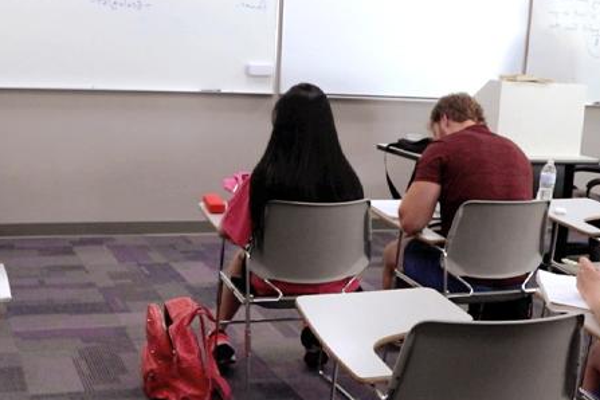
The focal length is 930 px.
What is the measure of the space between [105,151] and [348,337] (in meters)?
3.87

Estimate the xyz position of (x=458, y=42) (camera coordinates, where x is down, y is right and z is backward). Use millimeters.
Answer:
(-1063, 1074, -6349)

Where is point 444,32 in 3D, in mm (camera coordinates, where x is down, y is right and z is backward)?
(-1117, 975, -6304)

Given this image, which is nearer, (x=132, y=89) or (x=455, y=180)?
(x=455, y=180)

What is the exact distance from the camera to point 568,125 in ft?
19.0

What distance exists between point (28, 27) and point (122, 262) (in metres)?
1.46

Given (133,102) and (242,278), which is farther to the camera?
(133,102)

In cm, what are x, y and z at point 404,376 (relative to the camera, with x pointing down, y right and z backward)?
(37, 22, -190)

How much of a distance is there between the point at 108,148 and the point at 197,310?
8.56ft

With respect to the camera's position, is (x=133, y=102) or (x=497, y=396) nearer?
(x=497, y=396)

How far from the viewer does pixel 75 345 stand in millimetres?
3846

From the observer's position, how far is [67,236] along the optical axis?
5729mm

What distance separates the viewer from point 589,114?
270 inches

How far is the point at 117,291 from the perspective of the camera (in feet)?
15.3

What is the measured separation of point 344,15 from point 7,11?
80.8 inches

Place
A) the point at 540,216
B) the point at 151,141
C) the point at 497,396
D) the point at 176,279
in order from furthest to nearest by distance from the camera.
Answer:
the point at 151,141 > the point at 176,279 > the point at 540,216 > the point at 497,396

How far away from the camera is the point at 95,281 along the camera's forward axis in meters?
4.82

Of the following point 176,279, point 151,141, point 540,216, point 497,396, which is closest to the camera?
point 497,396

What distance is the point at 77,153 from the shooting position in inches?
224

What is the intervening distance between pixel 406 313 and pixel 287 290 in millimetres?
978

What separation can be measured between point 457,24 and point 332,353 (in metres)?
4.64

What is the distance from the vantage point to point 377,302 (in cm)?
239

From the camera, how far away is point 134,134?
5784 mm
